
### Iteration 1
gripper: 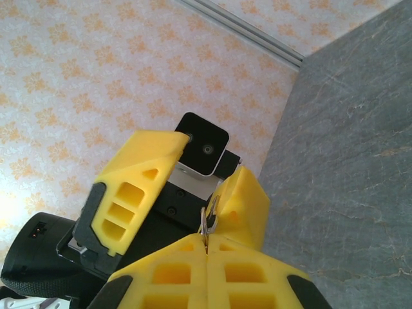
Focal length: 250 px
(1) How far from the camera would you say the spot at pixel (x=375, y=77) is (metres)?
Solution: 0.454 metres.
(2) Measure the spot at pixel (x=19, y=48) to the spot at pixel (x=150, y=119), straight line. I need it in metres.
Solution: 0.374 metres.
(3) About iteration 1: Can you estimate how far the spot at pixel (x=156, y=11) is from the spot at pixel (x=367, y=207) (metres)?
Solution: 0.718 metres.
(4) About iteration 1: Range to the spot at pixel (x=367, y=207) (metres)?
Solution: 0.362 metres.

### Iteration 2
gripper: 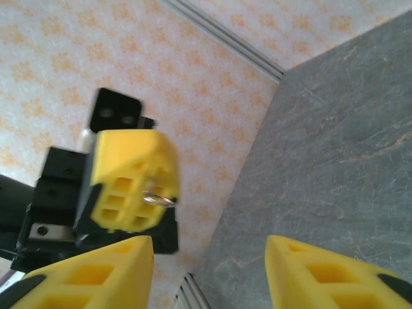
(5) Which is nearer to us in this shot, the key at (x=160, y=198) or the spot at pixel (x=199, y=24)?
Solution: The key at (x=160, y=198).

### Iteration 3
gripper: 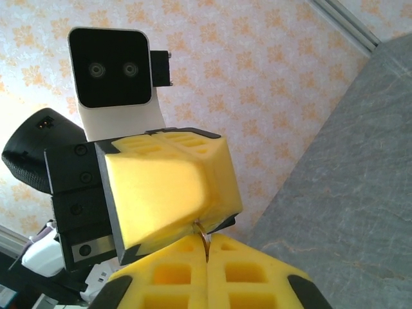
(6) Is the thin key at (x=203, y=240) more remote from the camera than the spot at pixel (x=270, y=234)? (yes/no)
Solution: No.
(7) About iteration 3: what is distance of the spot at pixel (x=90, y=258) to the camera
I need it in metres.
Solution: 0.137 metres.
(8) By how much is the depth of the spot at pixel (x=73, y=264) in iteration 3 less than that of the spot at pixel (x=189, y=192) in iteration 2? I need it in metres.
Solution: 0.653 metres.
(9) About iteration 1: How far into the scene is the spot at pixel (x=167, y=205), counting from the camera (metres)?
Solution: 0.161 metres.
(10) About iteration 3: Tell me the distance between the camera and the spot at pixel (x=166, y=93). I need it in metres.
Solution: 0.693 metres.
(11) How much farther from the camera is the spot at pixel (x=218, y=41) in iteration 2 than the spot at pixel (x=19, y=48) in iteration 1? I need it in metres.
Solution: 0.182 metres.
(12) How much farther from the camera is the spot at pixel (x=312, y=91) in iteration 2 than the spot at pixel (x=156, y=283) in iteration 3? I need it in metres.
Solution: 0.562 metres.
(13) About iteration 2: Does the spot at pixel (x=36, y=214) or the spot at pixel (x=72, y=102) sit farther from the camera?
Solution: The spot at pixel (x=72, y=102).
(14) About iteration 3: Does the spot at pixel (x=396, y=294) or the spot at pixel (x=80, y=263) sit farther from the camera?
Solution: The spot at pixel (x=396, y=294).
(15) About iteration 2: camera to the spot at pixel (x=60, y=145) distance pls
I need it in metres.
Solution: 0.671 metres.
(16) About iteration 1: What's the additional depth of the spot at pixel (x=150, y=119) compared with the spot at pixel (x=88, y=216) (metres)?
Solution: 0.607 metres.
